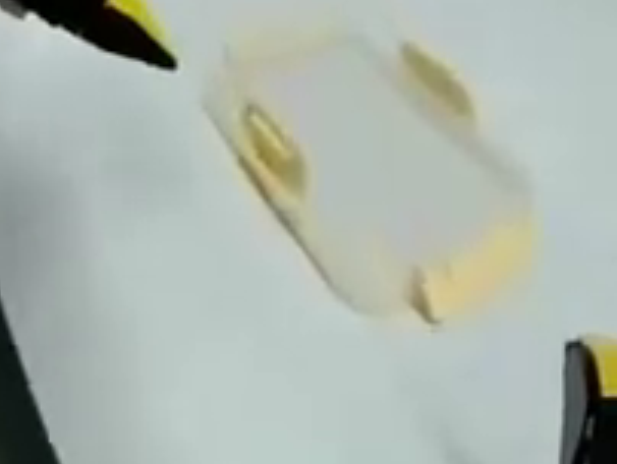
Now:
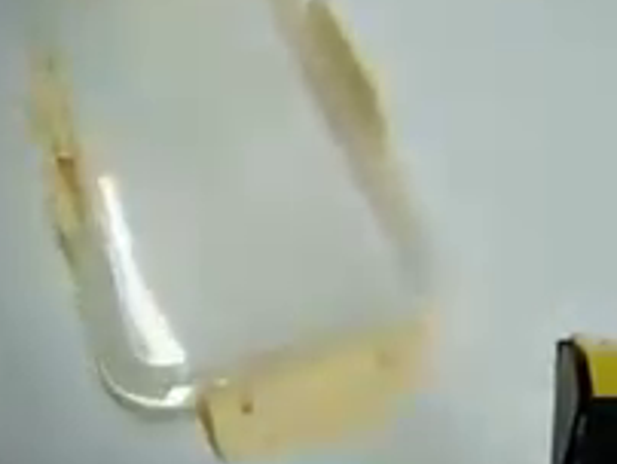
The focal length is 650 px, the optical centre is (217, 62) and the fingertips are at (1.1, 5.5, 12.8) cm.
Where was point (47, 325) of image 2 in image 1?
[293, 281]
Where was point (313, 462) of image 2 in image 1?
[485, 316]
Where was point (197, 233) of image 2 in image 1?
[372, 198]
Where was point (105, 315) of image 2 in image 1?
[329, 258]
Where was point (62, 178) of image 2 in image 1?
[278, 178]
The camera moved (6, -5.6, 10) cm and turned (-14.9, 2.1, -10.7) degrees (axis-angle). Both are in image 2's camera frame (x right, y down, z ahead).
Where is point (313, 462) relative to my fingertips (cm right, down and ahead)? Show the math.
Match in image 1: (485, 316)
Lens distortion: large, but it has little effect on this depth
Corrected for the turn = (485, 316) rotated by (14.9, -2.1, 10.7) degrees = (408, 173)
Shift in y = 173 - 462 = -289 px
Pixels from centre = 173 - 62 = 111 px
Depth = (focal length * move down - pixels from centre * move ahead) / shift = (650 * (-5.6) - 111 * 10) / (-289) = (-3640 - 1110) / (-289) = -4750 / (-289) = 16.4 cm
Right of the camera ~ 2.8 cm
Down from the camera ~ 11.8 cm
From the fingertips = (right, down, depth) - fingertips = (2.8, 11.8, 16.4) - (1.1, 5.5, 12.8) = (1.7, 6.3, 3.6) cm
If I closed now, would that point be between the fingertips? no
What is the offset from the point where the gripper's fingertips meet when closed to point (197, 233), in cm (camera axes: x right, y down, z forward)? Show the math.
Match in image 1: (372, 198)
Lens distortion: small
Corrected for the turn = (372, 198) rotated by (14.9, -2.1, 10.7) degrees = (332, 51)
Shift in y = 51 - 233 = -182 px
Pixels from centre = 51 - 62 = -11 px
Depth = (focal length * move down - pixels from centre * move ahead) / shift = (650 * (-5.6) - (-11) * 10) / (-182) = (-3640 - (-110)) / (-182) = -3530 / (-182) = 19.4 cm
Right of the camera = (x - centre x) * depth / focal length = (197 - 217) * 19.4 / 650 = -0.6 cm
Down from the camera = (y - centre y) * depth / focal length = (233 - 62) * 19.4 / 650 = 5.1 cm
From the fingertips = (right, down, depth) - fingertips = (-0.6, 5.1, 19.4) - (1.1, 5.5, 12.8) = (-1.7, -0.4, 6.6) cm
If I closed now, would that point be between the fingertips? no
